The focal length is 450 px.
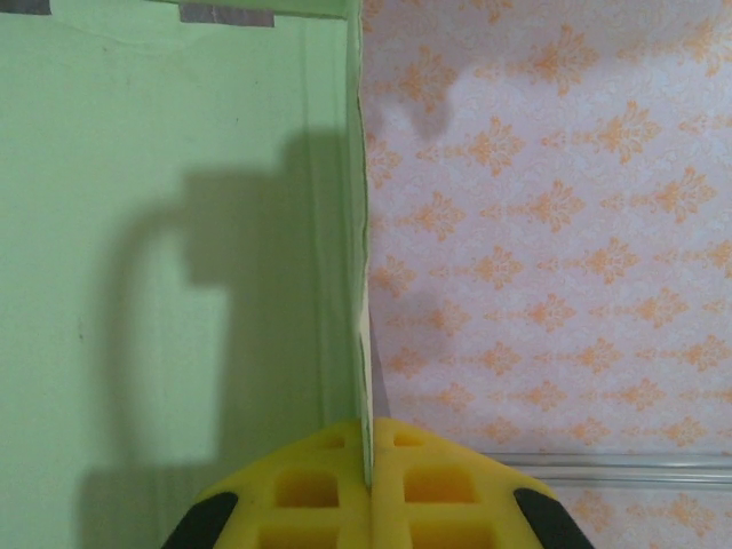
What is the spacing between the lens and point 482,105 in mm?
429

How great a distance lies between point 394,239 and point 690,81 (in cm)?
31.6

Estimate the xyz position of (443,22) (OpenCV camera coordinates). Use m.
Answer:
(0.065, -0.222, 0.396)

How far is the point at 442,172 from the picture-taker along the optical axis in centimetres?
46.9

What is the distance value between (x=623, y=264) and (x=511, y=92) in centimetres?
23.5

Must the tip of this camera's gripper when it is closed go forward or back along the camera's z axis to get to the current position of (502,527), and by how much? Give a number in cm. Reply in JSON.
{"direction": "back", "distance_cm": 3.7}

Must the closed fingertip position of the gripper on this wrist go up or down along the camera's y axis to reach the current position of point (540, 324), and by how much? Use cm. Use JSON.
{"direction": "down", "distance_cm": 3.2}

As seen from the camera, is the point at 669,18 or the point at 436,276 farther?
the point at 436,276

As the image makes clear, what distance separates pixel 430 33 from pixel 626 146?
0.717 ft

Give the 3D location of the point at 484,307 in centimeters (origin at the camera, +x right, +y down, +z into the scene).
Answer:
(14.1, 4.5, 55.3)

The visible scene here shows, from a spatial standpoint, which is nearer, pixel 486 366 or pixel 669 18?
pixel 669 18

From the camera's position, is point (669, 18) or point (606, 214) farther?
point (606, 214)

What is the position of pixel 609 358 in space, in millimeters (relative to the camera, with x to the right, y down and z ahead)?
(306, 113, 570)

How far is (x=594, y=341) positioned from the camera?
1.835ft

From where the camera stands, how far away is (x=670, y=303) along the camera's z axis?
516mm

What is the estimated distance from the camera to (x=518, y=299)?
54.1 cm

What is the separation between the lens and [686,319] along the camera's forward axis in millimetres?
524

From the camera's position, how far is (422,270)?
1.757ft

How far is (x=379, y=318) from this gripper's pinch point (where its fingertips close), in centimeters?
48.9

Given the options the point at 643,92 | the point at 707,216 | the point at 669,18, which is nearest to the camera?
the point at 669,18

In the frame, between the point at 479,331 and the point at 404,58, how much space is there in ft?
1.102

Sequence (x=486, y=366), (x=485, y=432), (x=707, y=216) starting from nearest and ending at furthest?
(x=707, y=216)
(x=486, y=366)
(x=485, y=432)

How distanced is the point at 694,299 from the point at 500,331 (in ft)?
0.724

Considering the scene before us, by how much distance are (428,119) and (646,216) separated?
25.2 cm

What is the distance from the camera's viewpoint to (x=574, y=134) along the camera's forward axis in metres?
0.433

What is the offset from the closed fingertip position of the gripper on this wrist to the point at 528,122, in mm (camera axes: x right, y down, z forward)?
(153, -179, 339)

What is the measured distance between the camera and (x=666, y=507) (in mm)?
605
